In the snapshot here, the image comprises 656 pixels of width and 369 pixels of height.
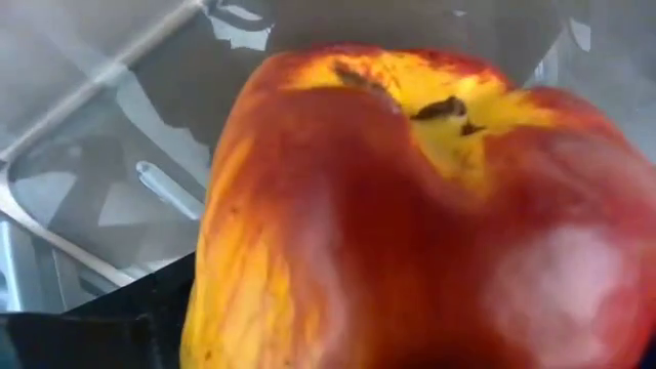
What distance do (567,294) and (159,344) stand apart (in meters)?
0.071

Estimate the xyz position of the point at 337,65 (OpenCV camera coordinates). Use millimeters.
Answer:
(2, -24, 66)

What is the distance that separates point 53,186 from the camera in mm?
97

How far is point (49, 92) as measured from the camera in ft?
0.261

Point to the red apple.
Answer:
[410,205]

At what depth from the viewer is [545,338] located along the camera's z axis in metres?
0.048

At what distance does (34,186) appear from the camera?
0.097 meters

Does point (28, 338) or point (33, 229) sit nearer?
point (28, 338)

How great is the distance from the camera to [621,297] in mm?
49

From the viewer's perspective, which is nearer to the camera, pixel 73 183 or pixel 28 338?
pixel 28 338

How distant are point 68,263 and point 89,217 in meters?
0.030

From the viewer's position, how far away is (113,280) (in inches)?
4.95

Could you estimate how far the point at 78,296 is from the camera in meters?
0.132

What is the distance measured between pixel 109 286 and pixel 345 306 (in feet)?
0.399

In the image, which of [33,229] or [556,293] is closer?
[556,293]

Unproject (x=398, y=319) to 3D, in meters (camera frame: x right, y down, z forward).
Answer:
(0.010, 0.019, 0.046)

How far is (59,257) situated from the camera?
118mm

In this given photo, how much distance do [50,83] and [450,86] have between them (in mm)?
91
